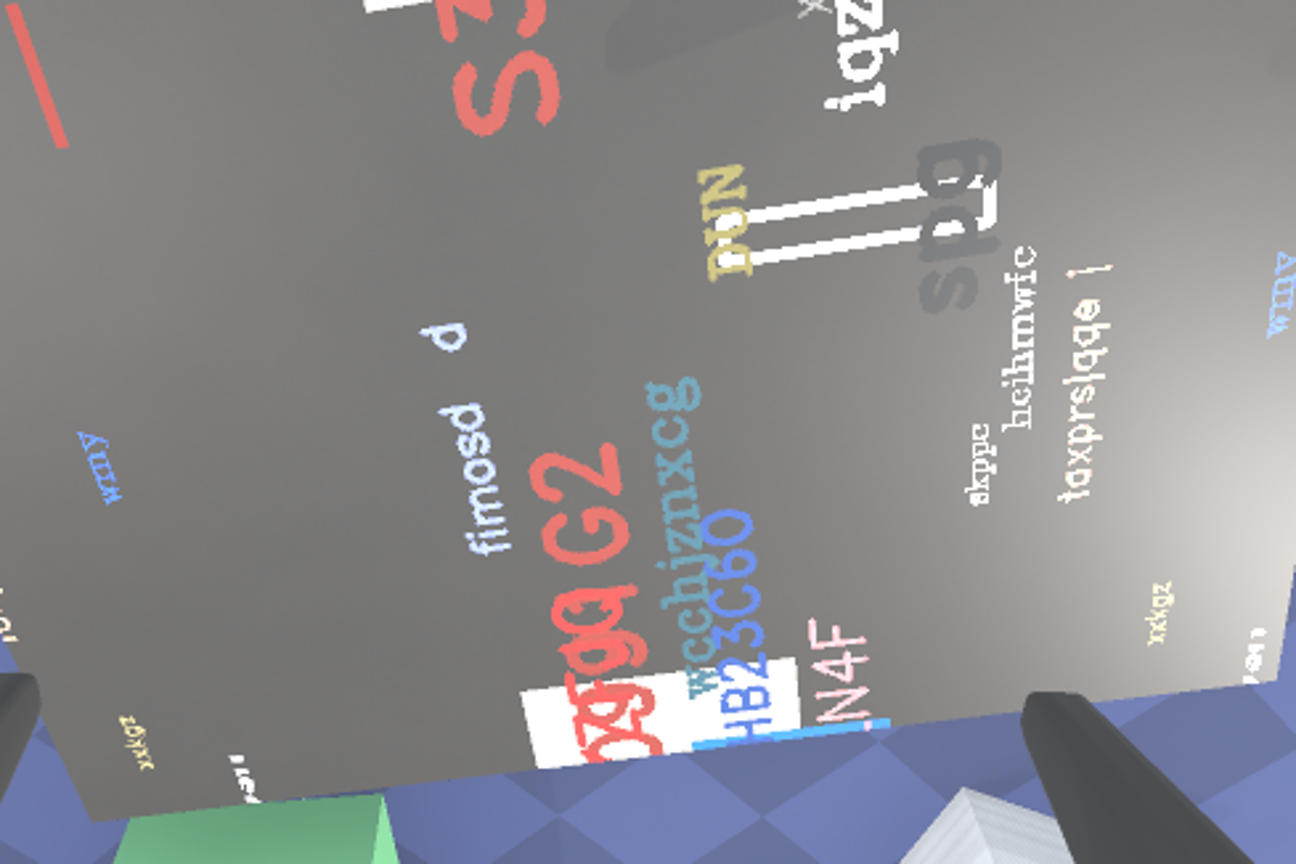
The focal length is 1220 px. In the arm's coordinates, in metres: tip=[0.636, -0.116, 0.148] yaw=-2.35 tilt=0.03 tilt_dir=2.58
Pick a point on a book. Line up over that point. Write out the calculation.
Book: pixel (626, 287)
Where the gripper would land: (532, 272)
Offset right in the picture ≈ 0.015 m
Offset up in the picture ≈ -0.002 m
Picture right, in the arm's axes = (cos(yaw), sin(yaw)) = (cos(-2.35), sin(-2.35)) = (-0.703, -0.711)
Picture up, in the arm's axes = (-sin(yaw), cos(yaw)) = (0.711, -0.703)
Move = offset right · picture right + offset up · picture up = 0.015 · (-0.703, -0.711) + (-0.002) · (0.711, -0.703) = (-0.012, -0.009) m
Target = tip + move = (0.636, -0.116) + (-0.012, -0.009) = (0.624, -0.125) m
Distance to move = √((-0.012)² + (-0.009)²) = 0.015 m
Lined up already (within 0.02 m)? 0.015 < 0.02, so yes
